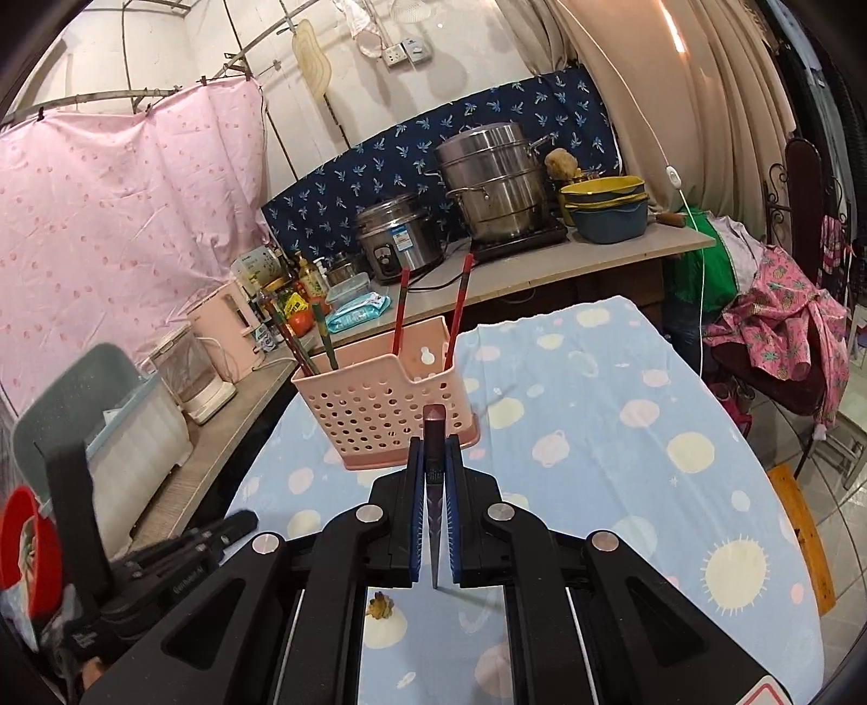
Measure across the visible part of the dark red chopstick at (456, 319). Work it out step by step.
Physical size ≈ 12.9 cm
Edge pixels: (447, 369), (470, 253)
Apparent size = √((470 - 447)² + (369 - 253)²) = 118 px
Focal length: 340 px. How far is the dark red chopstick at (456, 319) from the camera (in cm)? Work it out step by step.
Distance = focal length × physical size / apparent size = 340 × 12.9 / 118 = 37.2 cm
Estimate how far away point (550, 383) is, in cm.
43.4
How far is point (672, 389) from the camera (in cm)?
33.2
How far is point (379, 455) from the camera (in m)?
0.407
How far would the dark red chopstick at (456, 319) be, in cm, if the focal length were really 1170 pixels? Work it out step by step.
Distance = focal length × physical size / apparent size = 1170 × 12.9 / 118 = 127.9 cm
